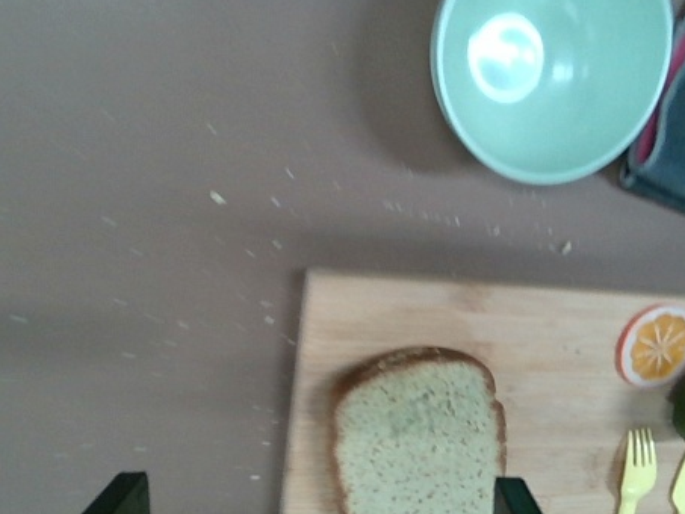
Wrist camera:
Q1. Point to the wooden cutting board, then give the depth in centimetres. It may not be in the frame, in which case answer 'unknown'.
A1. [543, 337], 36 cm

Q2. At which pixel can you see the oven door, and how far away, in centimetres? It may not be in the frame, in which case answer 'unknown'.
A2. unknown

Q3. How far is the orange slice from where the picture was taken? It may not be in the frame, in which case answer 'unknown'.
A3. 37 cm

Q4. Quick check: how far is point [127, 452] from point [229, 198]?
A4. 16 cm

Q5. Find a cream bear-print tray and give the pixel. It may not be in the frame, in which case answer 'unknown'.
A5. unknown

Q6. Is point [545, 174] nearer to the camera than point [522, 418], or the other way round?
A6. Point [545, 174]

